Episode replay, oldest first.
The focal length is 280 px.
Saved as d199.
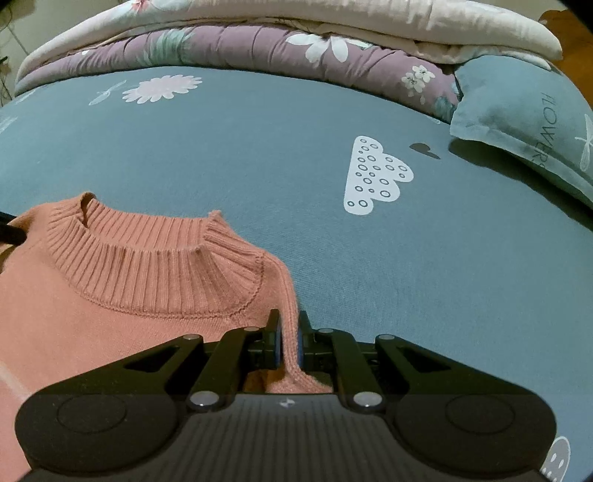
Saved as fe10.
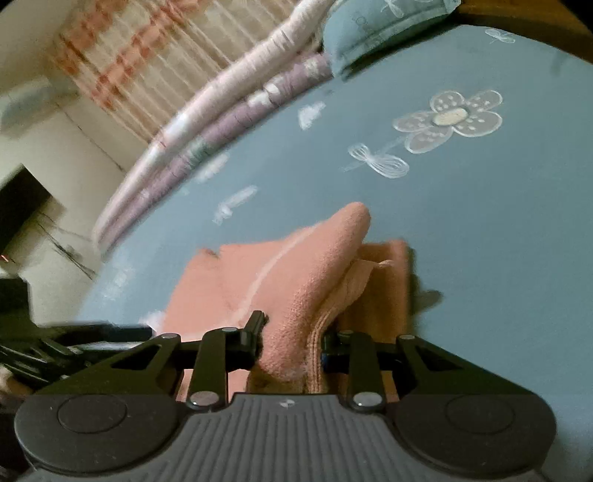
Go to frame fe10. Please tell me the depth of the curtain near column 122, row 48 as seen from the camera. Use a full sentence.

The image puts the curtain near column 122, row 48 at a depth of 166.9 centimeters.

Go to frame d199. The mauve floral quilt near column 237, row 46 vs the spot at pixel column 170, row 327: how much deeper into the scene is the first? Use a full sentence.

Measured from the camera, the mauve floral quilt near column 237, row 46 sits behind the spot at pixel column 170, row 327 by 27.7 centimeters.

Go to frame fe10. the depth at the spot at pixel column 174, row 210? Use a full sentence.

The camera sees the spot at pixel column 174, row 210 at a depth of 91.0 centimeters.

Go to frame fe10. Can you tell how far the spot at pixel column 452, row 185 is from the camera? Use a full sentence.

The spot at pixel column 452, row 185 appears at a camera distance of 21.3 centimeters.

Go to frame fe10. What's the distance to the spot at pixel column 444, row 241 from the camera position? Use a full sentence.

The spot at pixel column 444, row 241 has a depth from the camera of 19.1 centimeters.

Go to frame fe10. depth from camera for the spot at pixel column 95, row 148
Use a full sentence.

The spot at pixel column 95, row 148 sits 221.5 centimeters from the camera.

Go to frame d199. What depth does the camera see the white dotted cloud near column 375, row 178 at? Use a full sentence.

In camera coordinates, the white dotted cloud near column 375, row 178 has a depth of 25.1 centimeters.

